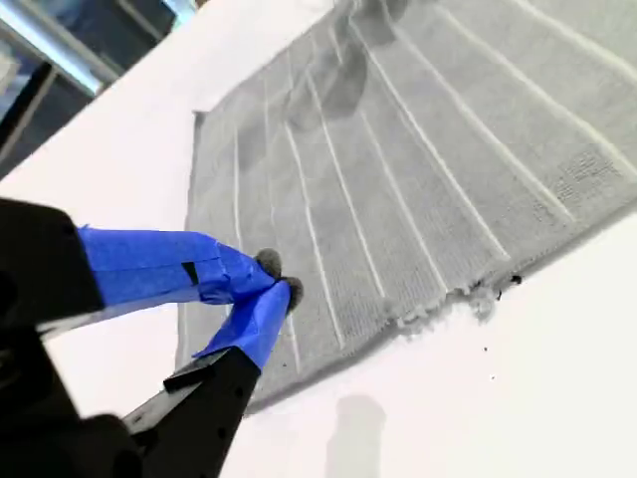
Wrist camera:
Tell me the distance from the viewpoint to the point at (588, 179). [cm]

15.5 centimeters

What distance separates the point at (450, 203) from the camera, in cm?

18.5 centimeters

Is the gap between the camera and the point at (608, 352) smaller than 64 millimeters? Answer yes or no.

No

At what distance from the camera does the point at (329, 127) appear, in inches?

10.1 inches

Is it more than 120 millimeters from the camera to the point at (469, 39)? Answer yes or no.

Yes

